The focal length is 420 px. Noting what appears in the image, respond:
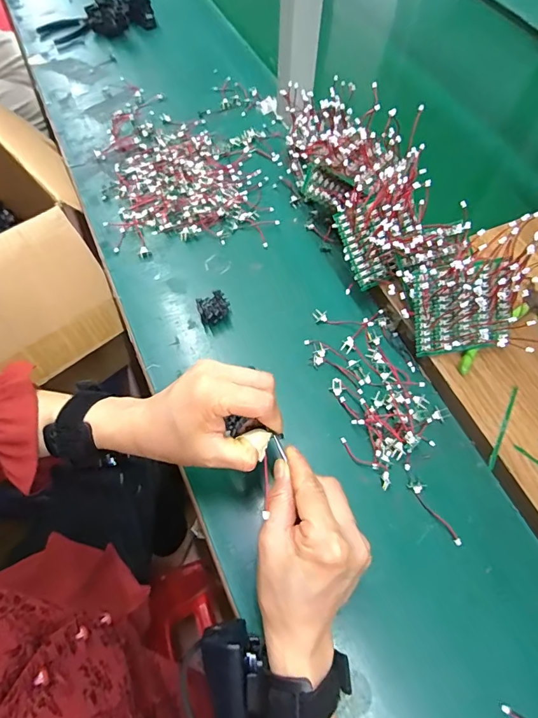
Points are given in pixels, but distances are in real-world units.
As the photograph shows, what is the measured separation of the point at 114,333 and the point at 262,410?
14.61 inches

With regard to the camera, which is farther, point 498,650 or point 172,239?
point 172,239

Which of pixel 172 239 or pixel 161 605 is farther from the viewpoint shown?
pixel 161 605

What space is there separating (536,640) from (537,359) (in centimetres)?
23.9

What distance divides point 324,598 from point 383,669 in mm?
118

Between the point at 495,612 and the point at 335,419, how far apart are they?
19.6 centimetres

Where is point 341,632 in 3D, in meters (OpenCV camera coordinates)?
(0.058, 0.217, 0.337)

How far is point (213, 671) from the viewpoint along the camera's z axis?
29.1 cm

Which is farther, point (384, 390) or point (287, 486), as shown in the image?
point (384, 390)

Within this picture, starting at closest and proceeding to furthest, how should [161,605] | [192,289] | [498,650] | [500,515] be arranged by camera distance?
[498,650], [500,515], [192,289], [161,605]

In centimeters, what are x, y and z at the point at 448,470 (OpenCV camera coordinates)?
(16.5, 10.2, 38.8)

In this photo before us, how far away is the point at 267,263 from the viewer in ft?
1.631

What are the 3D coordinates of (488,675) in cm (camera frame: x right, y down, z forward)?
(16.4, 23.6, 31.7)

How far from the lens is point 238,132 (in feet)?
1.995

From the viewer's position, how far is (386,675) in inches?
12.65

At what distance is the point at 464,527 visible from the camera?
36.5cm

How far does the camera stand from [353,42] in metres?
1.168

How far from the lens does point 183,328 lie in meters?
0.457

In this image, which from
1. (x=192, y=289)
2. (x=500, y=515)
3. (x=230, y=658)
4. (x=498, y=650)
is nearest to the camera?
(x=230, y=658)

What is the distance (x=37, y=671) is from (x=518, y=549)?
1.182ft

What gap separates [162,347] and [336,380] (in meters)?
0.185

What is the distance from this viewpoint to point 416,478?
38.1 cm

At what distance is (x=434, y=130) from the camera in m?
0.952
